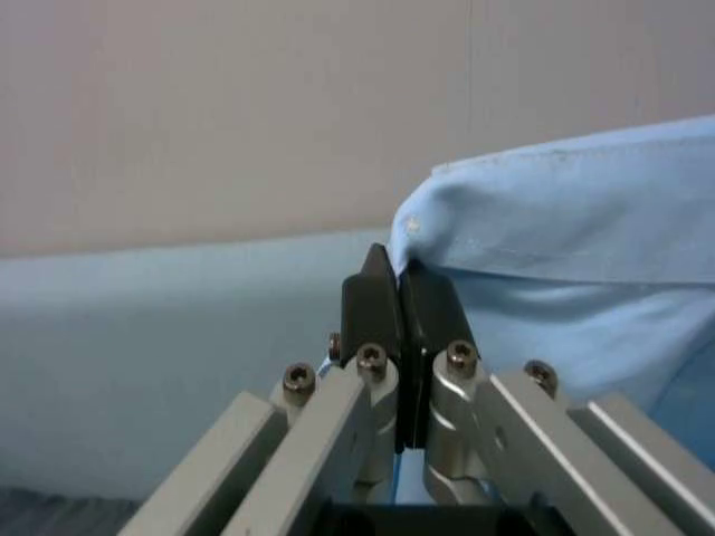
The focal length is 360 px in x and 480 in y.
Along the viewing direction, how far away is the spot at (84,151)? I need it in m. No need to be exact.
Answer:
0.63
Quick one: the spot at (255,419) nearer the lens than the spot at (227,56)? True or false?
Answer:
True.
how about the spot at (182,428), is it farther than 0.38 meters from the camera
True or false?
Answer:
True.
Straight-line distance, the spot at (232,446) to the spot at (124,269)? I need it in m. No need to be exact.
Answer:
0.65
